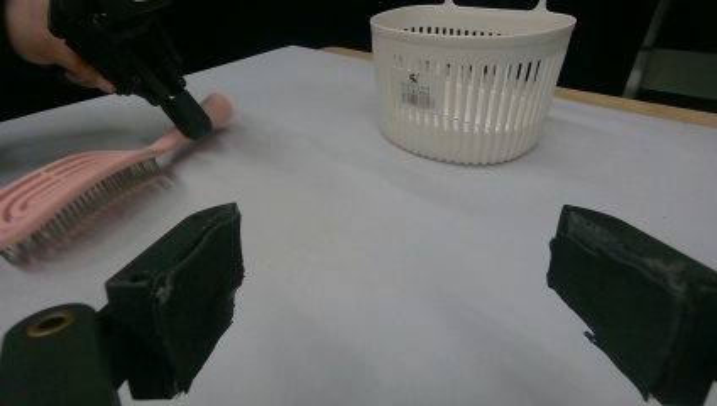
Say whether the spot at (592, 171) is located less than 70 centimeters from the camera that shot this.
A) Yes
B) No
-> A
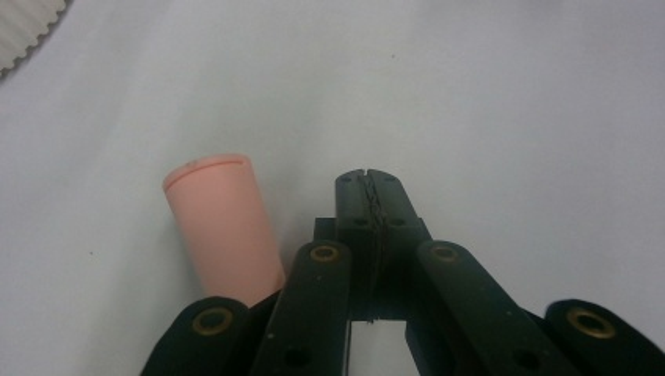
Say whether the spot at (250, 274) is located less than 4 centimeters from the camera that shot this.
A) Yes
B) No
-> B
